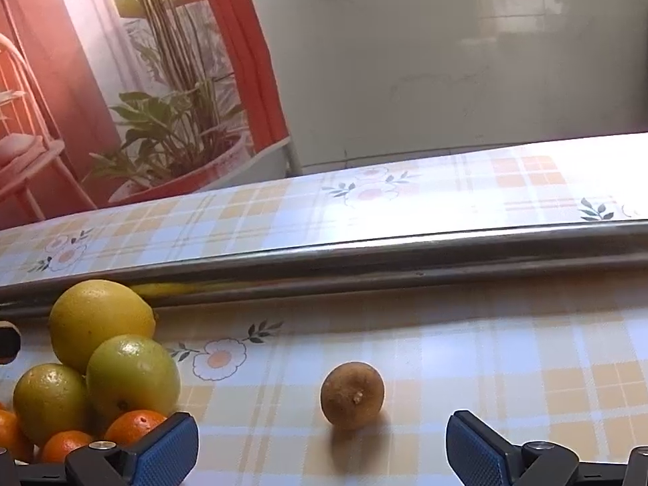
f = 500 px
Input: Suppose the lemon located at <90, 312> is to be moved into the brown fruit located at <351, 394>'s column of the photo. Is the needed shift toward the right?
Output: yes
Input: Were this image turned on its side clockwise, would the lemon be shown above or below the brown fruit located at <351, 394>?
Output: above
